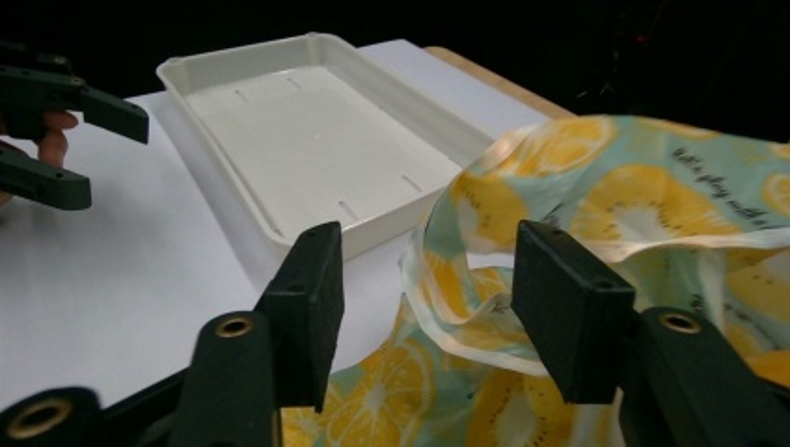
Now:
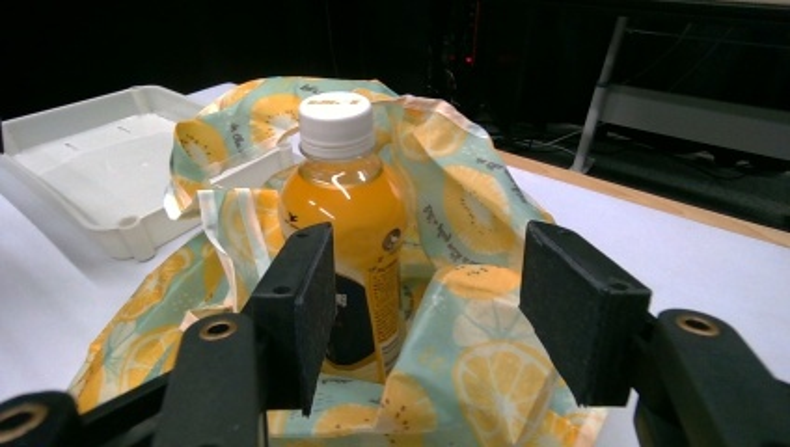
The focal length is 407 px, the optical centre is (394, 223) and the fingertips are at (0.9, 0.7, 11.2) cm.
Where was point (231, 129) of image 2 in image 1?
[552, 210]
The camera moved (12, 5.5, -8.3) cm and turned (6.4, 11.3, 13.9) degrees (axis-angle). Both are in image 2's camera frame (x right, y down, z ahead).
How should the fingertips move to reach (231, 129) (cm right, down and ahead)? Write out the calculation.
Same point in image 1: (552, 210)
Lens distortion: small
With the camera's turn undone = (552, 210) rotated by (-6.4, -11.3, -13.9) degrees = (464, 229)
Disparity in x = 464 - 231 = 233 px
Pixels from centre = 464 - 394 = 70 px
Depth = (focal length * move right - pixels from centre * move ahead) / disparity = (407 * 12 - 70 * (-8.3)) / 233 = (4884 - (-581)) / 233 = 5465 / 233 = 23.5 cm
Right of the camera = (x - centre x) * depth / focal length = (231 - 394) * 23.5 / 407 = -9.4 cm
Down from the camera = (y - centre y) * depth / focal length = (129 - 223) * 23.5 / 407 = -5.4 cm
From the fingertips = (right, down, depth) - fingertips = (-9.4, -5.4, 23.5) - (0.9, 0.7, 11.2) = (-10.3, -6.1, 12.3) cm
If I closed now, would that point be between the fingertips? no
